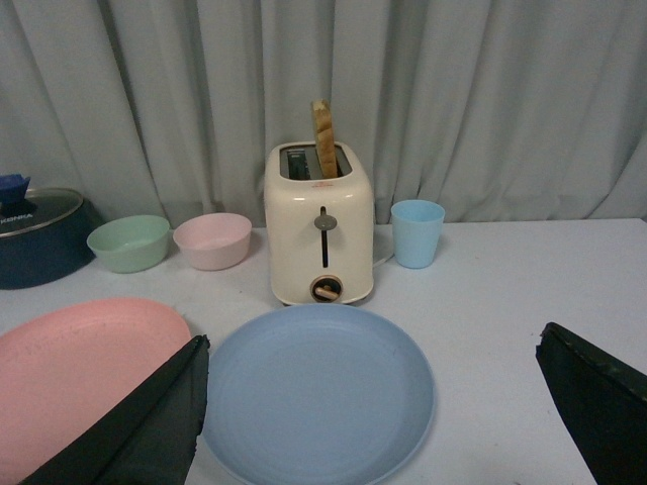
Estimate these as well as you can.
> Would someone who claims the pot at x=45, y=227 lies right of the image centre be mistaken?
Yes.
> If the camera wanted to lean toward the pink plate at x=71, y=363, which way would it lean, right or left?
Left.
